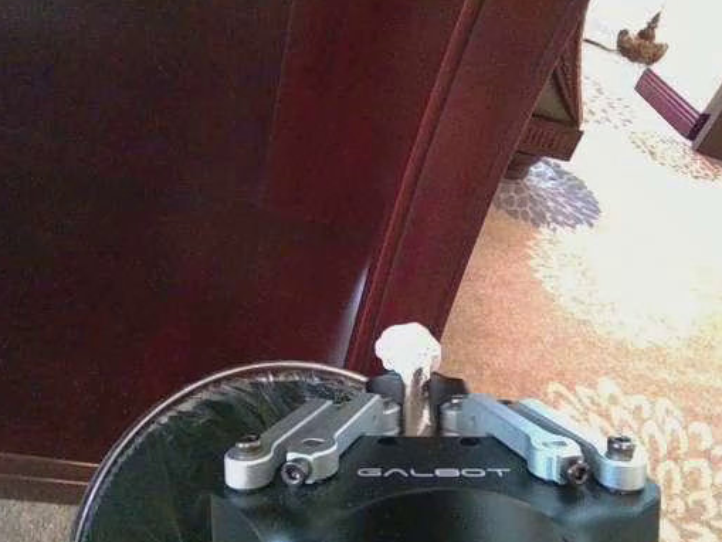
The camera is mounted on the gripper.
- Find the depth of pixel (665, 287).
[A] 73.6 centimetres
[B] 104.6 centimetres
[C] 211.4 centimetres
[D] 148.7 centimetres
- [B] 104.6 centimetres
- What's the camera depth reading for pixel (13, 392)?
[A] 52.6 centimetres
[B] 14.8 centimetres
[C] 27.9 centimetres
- [A] 52.6 centimetres
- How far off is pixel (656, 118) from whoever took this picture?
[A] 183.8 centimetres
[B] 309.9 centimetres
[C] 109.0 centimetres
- [A] 183.8 centimetres
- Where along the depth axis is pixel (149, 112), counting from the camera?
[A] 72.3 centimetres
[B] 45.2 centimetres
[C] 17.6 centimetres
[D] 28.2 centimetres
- [A] 72.3 centimetres
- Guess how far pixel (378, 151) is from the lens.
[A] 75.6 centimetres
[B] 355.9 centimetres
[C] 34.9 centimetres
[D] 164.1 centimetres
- [A] 75.6 centimetres
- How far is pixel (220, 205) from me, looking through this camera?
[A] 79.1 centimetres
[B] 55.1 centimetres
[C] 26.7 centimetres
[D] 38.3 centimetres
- [A] 79.1 centimetres
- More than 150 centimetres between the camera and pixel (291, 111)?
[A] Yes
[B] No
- [B] No
